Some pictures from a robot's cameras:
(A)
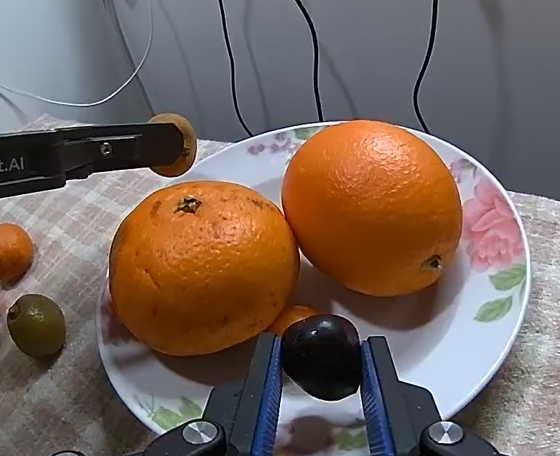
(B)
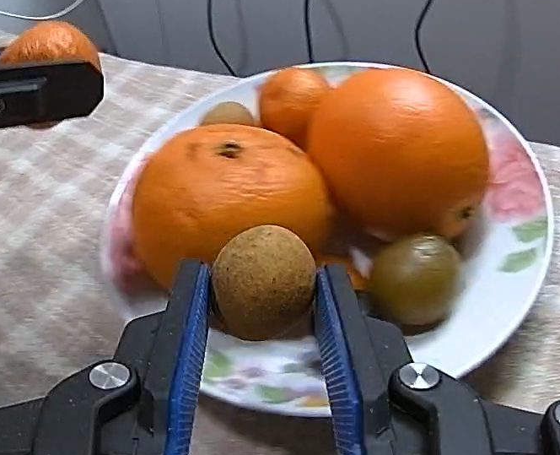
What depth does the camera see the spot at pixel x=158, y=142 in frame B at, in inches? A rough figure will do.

~9 in.

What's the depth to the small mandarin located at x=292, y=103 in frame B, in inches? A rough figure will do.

~9 in.

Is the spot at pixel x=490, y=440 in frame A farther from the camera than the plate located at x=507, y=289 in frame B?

No.

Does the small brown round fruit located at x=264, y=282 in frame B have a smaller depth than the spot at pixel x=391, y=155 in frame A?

Yes.

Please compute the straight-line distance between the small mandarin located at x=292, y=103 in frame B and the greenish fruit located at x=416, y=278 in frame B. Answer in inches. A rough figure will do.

~4 in.

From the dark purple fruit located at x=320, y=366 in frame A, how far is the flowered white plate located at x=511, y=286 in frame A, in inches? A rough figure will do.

~3 in.

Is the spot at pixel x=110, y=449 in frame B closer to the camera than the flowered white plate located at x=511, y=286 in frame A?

Yes.

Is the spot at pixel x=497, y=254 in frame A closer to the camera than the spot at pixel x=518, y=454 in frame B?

No.

